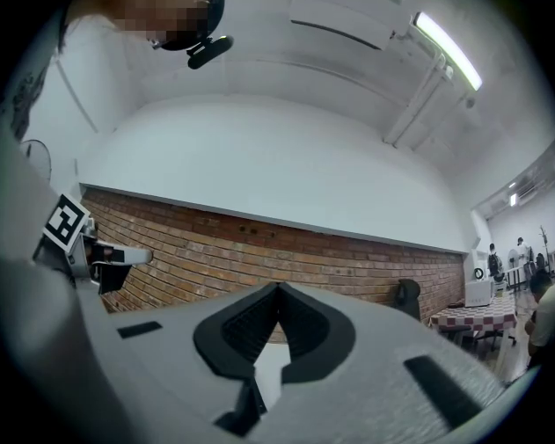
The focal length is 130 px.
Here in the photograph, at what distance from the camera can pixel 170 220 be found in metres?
0.771

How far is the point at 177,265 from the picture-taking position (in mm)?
671

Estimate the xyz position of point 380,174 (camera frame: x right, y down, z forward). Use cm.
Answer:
(94.4, -43.1, 99.0)

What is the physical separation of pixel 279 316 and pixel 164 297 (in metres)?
0.910

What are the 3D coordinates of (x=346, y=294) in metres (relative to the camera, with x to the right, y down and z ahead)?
(0.427, 0.453, 0.716)

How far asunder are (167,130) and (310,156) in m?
1.457

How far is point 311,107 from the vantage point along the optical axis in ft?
4.440

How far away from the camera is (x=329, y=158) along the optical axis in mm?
966

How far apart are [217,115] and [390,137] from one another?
2099 mm

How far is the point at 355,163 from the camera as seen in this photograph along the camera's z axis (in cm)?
99.2

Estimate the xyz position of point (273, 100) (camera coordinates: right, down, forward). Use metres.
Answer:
(-0.046, -1.542, 1.318)

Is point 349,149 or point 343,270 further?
point 349,149

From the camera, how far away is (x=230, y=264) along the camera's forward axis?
28.51 inches

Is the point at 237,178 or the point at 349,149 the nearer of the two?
the point at 237,178

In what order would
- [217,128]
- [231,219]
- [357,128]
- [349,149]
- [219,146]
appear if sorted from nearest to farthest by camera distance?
[231,219] < [219,146] < [217,128] < [349,149] < [357,128]

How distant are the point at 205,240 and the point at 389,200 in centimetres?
138.6

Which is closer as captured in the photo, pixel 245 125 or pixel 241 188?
pixel 241 188

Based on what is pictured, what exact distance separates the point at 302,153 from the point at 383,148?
1.187 metres

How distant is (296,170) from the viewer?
2.857 feet

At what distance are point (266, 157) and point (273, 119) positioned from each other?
61.4 centimetres

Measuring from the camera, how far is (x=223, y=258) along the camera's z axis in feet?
2.405

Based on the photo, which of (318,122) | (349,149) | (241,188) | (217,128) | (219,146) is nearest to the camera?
(241,188)

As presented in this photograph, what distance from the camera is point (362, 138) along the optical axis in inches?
47.66
